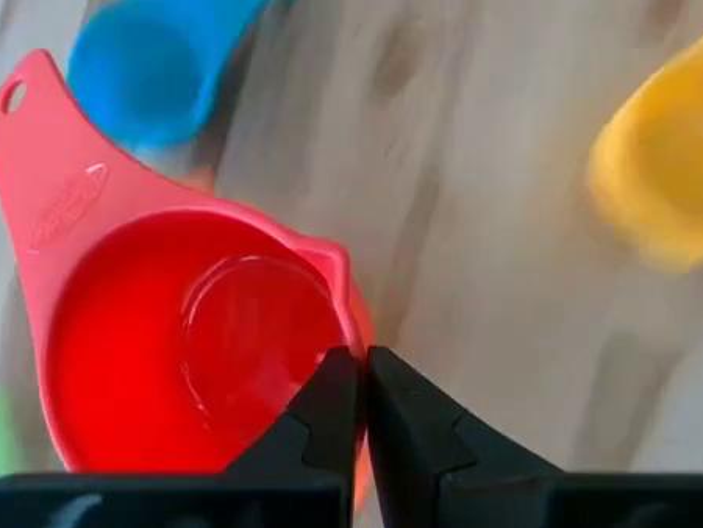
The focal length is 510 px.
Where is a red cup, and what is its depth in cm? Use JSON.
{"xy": [194, 303], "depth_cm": 15.0}
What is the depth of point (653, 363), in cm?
21.1
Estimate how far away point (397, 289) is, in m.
0.225
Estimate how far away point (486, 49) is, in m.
0.222
